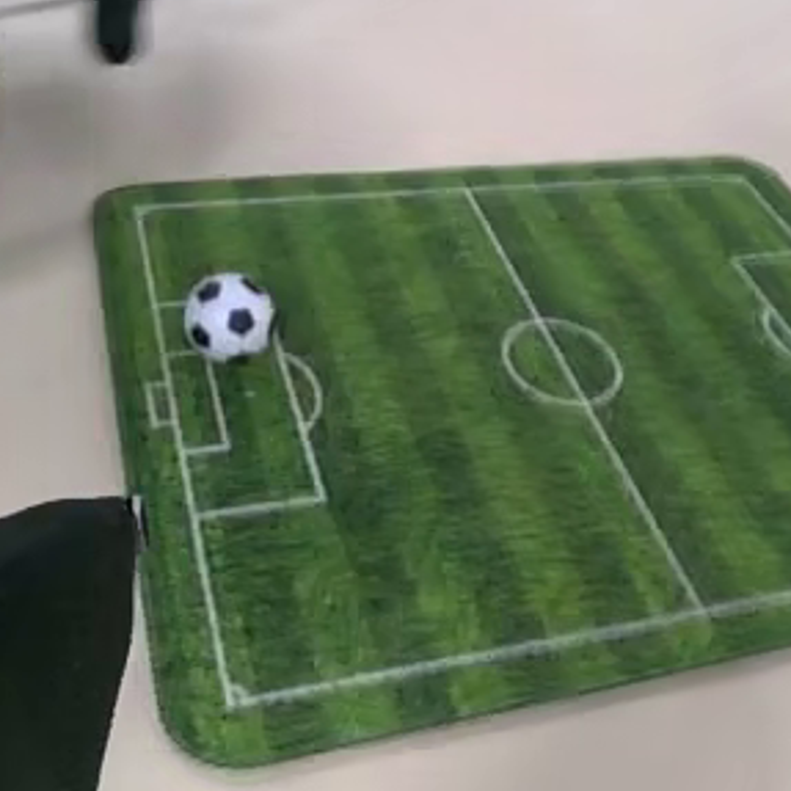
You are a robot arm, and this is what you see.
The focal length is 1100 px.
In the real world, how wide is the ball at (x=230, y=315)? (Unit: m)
0.022
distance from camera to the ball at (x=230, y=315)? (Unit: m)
0.272
